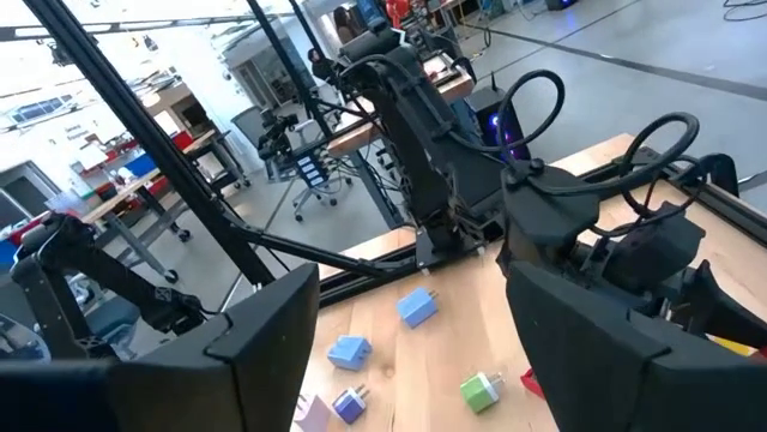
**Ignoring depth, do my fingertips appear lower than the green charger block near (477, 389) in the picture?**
No.

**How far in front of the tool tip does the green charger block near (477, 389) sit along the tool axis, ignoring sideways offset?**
24.8 cm.

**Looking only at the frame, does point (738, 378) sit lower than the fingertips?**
Yes.

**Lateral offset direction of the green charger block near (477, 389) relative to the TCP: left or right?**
Right.

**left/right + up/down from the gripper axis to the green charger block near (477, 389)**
9.7 cm to the right and 28.7 cm down.

